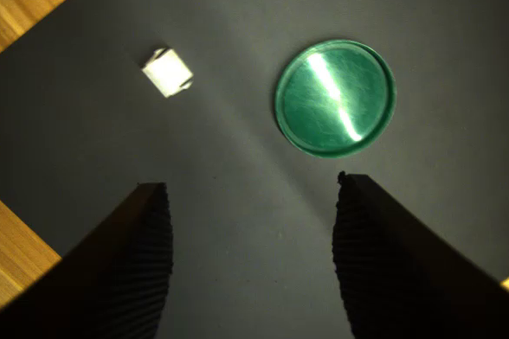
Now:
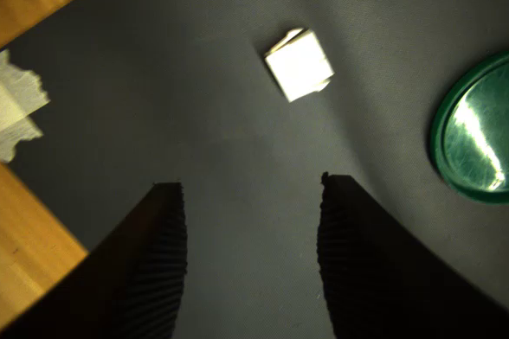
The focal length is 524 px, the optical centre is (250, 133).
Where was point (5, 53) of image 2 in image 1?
out of view
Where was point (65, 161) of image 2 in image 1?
out of view
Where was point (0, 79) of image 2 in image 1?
out of view
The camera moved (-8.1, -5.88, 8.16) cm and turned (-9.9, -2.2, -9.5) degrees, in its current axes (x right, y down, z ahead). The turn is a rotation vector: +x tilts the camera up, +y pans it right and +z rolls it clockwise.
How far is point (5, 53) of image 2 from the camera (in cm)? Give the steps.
In image 1: out of view, so can't triangulate
Estimated depth ≈ 27.4 cm
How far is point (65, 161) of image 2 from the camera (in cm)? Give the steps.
In image 1: out of view, so can't triangulate
Estimated depth ≈ 30.2 cm
